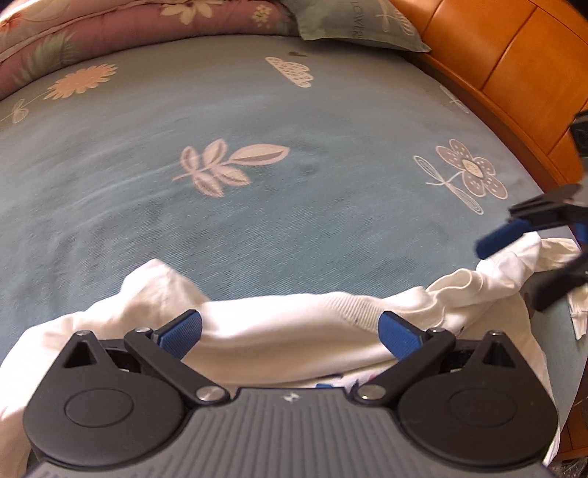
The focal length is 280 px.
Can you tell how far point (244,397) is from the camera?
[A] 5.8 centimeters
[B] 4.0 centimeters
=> A
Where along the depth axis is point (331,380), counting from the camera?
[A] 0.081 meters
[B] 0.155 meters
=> B
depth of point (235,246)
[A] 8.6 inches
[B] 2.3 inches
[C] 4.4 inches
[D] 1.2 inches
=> A
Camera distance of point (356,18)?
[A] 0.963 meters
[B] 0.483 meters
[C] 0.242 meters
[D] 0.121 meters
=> B
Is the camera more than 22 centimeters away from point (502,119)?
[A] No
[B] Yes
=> B
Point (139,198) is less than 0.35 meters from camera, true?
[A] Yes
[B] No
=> A
